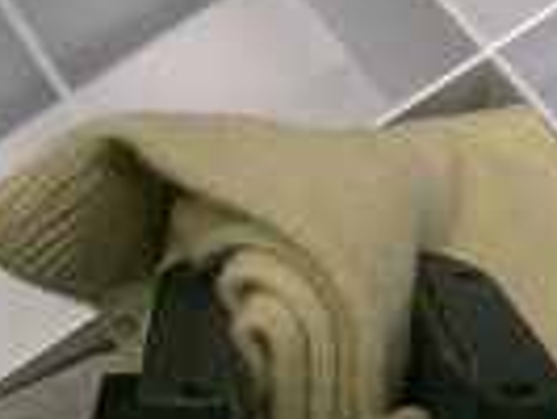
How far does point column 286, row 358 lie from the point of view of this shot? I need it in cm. Roughly 8.4 cm
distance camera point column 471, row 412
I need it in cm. Roughly 7.6 cm
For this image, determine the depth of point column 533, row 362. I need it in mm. Roughly 81 mm
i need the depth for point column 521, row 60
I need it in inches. Roughly 6.3 in
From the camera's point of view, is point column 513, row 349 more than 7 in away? Nope
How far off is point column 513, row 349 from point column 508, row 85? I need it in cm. Roughly 7.5 cm
